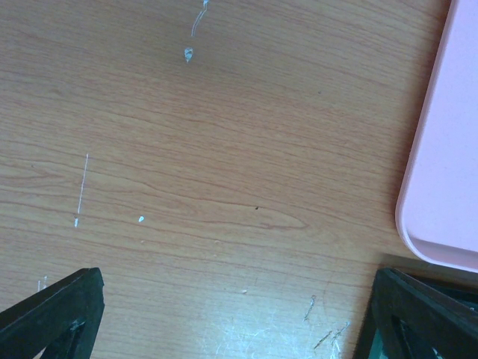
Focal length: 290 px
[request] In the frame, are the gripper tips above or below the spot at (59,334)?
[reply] Above.
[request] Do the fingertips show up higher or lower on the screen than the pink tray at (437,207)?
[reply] Lower.
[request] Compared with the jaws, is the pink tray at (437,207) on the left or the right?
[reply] Right.
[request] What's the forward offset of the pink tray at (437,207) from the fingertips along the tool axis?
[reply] 10.3 cm.
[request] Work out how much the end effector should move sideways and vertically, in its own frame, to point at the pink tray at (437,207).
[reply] Right 13.8 cm and down 3.0 cm.
